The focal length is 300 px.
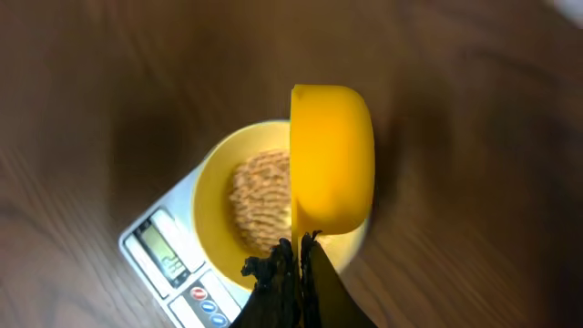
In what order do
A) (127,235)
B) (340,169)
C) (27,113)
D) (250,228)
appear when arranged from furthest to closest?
(27,113), (127,235), (250,228), (340,169)

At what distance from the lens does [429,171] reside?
28.3cm

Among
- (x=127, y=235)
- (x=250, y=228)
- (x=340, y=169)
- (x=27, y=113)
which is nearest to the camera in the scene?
(x=340, y=169)

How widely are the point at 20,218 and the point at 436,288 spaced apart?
0.420m

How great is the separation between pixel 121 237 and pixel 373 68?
11.61 inches

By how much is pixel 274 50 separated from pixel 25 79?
0.900 feet

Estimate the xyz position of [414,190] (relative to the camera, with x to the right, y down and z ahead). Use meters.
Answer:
(0.120, 0.027, 0.282)

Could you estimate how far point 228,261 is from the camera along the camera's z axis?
0.705 feet

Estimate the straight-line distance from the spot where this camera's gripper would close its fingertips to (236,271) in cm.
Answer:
13.0

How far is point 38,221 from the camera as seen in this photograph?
0.301m

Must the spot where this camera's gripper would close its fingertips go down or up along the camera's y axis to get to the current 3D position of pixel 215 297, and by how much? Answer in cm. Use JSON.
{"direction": "down", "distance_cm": 8.6}

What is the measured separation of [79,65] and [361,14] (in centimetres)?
30.6

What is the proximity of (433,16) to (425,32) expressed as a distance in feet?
0.061

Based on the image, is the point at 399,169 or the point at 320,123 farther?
the point at 399,169

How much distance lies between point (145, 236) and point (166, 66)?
17.5 centimetres

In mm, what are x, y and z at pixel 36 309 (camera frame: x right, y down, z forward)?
(-250, 146, 291)

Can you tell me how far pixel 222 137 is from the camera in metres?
0.298

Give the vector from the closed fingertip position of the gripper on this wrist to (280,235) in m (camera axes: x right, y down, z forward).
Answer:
(-0.007, 0.025, 0.148)

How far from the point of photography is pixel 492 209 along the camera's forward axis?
0.276 m

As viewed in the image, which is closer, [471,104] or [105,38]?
[471,104]

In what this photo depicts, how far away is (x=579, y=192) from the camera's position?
27.4cm

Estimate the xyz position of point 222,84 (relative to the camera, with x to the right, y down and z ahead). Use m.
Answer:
(-0.068, -0.080, 0.305)

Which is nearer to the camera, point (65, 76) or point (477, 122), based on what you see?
point (477, 122)

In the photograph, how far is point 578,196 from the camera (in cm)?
27.3

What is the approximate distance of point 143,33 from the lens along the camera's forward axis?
12.46 inches

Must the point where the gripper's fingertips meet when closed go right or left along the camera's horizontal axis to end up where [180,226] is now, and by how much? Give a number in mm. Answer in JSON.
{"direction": "left", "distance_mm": 98}

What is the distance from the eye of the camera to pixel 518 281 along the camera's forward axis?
0.268 m
